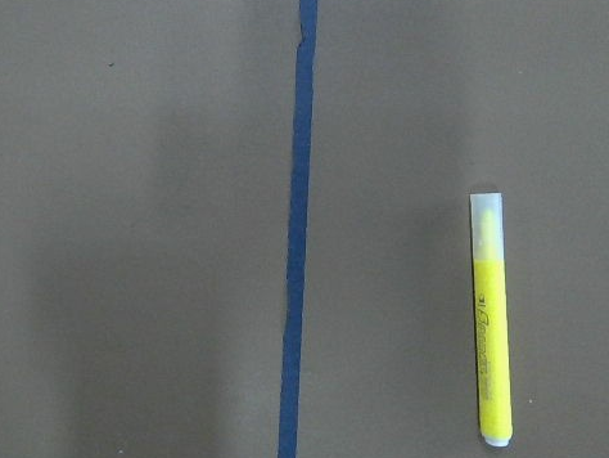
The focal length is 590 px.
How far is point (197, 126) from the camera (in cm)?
33.5
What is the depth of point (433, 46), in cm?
32.5
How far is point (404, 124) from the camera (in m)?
0.327
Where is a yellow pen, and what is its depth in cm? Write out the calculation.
Position in the image: (492, 318)
Edges: (484, 193), (497, 447)
Size in the image = √((497 - 484)² + (447 - 193)²) = 254 px
Physical size ≈ 13.5 cm
Depth = focal length × physical size / size in the image = 590 × 13.5 / 254 = 31.4 cm
